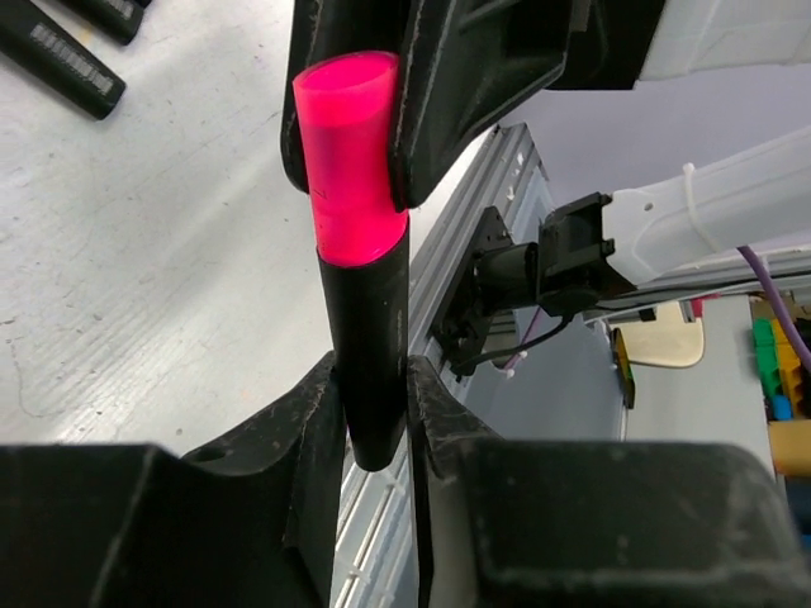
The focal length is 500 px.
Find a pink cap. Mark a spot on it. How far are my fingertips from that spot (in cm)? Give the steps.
Where the fingertips would meet: pixel (378, 364), depth ~ 14.9 cm
Pink cap: pixel (345, 94), depth ~ 7.7 cm
Forward = object depth - fingertip depth = 7.7 - 14.9 = -7.2 cm
Right of the fingertips ~ -0.3 cm
Down from the fingertips ~ -5.0 cm
Distance = sqrt(forward**2 + right**2 + down**2) = sqrt((-7.2)**2 + (-0.3)**2 + (-5.0)**2) = 8.8 cm
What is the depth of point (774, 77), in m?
0.528
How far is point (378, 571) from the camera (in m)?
0.341
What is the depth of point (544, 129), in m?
0.670
